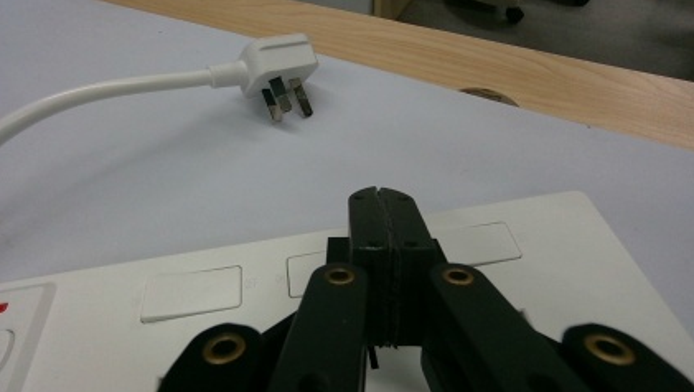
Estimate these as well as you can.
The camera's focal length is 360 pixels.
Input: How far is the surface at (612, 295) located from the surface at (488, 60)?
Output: Straight line: 20.1cm.
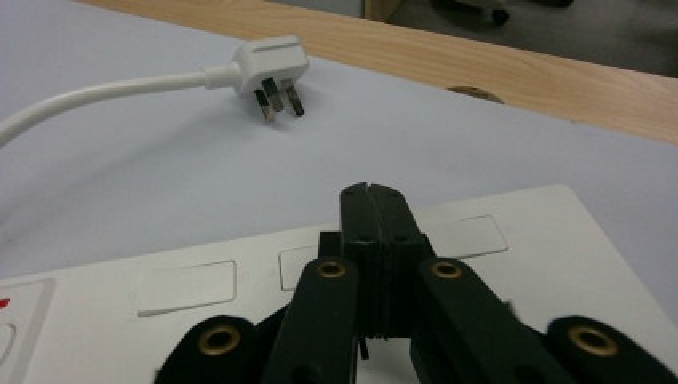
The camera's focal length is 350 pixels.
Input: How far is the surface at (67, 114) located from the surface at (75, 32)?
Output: Straight line: 10.9cm.
